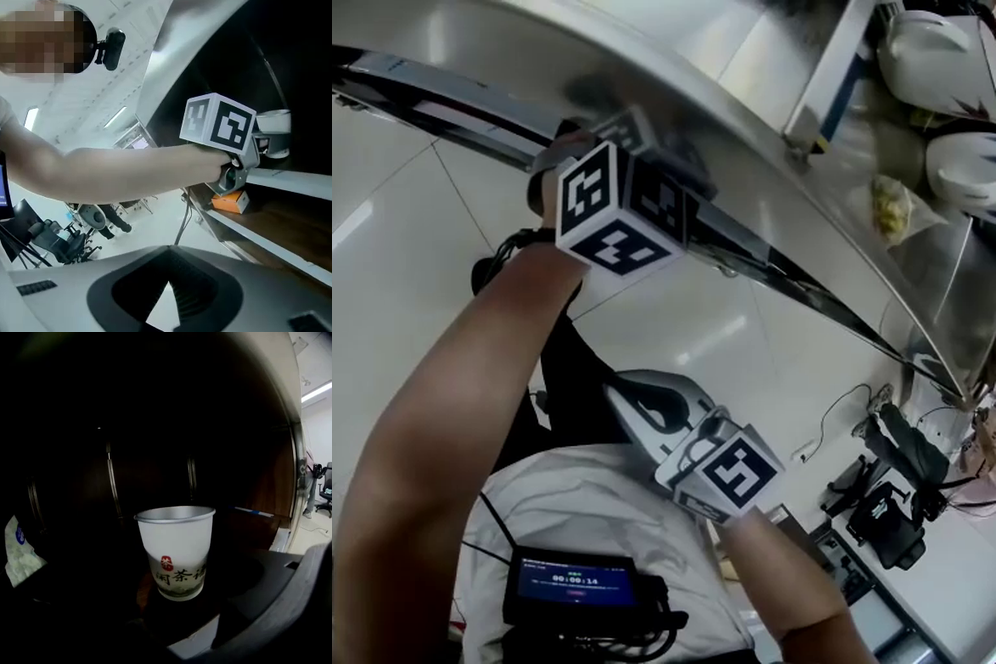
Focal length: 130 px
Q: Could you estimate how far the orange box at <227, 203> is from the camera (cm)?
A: 51.9
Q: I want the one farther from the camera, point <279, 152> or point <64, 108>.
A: point <64, 108>
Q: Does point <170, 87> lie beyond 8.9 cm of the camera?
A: yep
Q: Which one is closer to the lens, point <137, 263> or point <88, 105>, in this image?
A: point <137, 263>
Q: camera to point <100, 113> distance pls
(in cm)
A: 414.2
